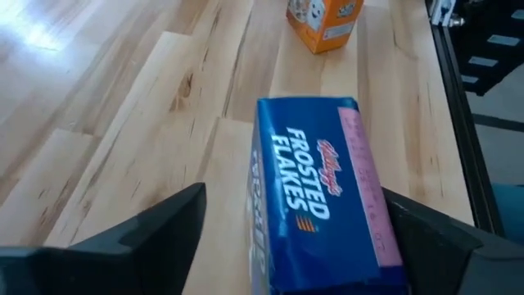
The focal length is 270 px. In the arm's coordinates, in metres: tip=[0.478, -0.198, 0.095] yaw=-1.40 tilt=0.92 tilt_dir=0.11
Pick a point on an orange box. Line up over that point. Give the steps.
Orange box: at (322, 19)
Spot straight below the gripper: (288, 196)
Error right in the picture ≈ 0.051 m
Error up in the picture ≈ 0.205 m
Picture right, in the arm's axes = (cos(yaw), sin(yaw)) = (cos(-1.40), sin(-1.40)) = (0.170, -0.985)
Picture up, in the arm's axes = (-sin(yaw), cos(yaw)) = (0.985, 0.170)
Move = error right × picture right + error up × picture up = 0.051 × (0.170, -0.985) + 0.205 × (0.985, 0.170) = (0.211, -0.015) m
Target = tip + move = (0.478, -0.198) + (0.211, -0.015) = (0.689, -0.213) m
Length of the move = √(0.211² + (-0.015)²) = 0.212 m
Lined up to begin with (within 0.02 m)? 0.212 ≥ 0.02, so no
